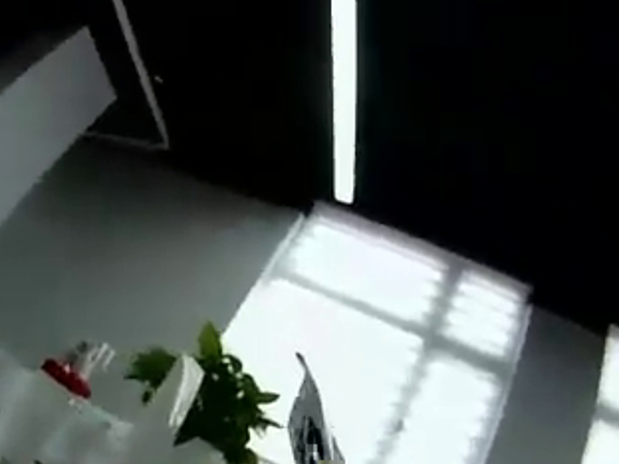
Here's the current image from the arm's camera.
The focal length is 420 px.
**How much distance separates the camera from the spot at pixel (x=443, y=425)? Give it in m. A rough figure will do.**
2.1 m

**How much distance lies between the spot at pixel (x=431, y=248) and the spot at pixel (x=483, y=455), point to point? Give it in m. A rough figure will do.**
1.4 m

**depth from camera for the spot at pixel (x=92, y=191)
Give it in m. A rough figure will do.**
3.2 m

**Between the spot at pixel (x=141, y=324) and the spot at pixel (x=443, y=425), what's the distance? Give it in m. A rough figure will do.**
1.9 m

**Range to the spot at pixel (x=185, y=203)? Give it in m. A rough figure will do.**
3.1 m

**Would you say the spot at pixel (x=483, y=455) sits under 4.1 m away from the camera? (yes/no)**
yes

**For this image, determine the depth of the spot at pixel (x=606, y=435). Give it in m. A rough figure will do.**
1.9 m

